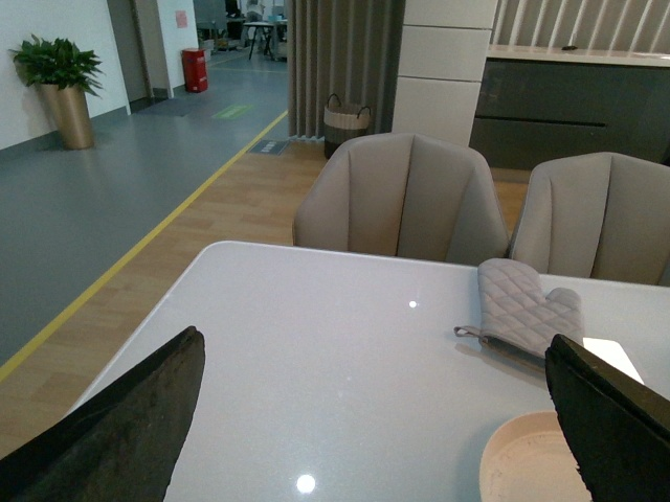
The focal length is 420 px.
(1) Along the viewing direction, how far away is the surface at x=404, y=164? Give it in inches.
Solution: 34.9
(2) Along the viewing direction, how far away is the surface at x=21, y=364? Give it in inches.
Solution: 56.7
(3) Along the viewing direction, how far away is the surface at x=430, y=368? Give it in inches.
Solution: 22.5
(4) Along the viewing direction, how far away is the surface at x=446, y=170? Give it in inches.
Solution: 34.0
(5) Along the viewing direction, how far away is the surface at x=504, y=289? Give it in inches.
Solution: 26.9
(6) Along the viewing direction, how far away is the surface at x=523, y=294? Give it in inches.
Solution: 26.5
